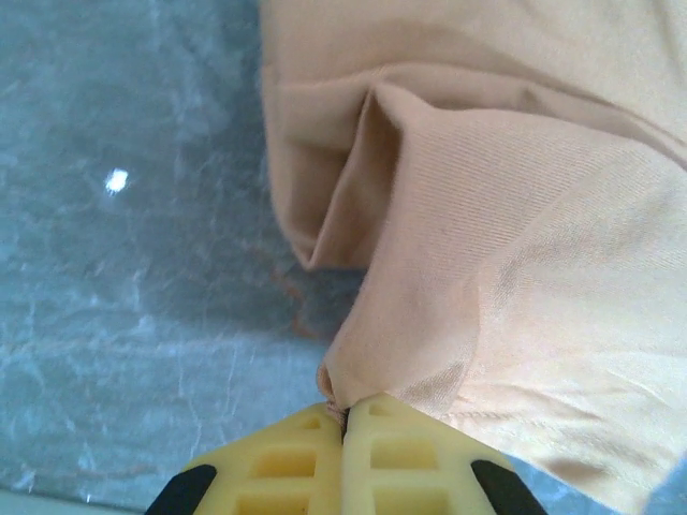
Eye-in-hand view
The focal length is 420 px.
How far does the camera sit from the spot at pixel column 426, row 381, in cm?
It's 10.2 cm away.
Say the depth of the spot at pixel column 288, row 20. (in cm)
7.7 cm, roughly.
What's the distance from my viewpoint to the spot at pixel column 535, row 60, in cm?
Maybe 8.5 cm.
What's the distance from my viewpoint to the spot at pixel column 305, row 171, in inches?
The spot at pixel column 305, row 171 sits about 3.5 in away.
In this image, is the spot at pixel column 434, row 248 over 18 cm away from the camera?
No
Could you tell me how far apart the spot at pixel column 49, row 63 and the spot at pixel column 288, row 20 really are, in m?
0.045 m
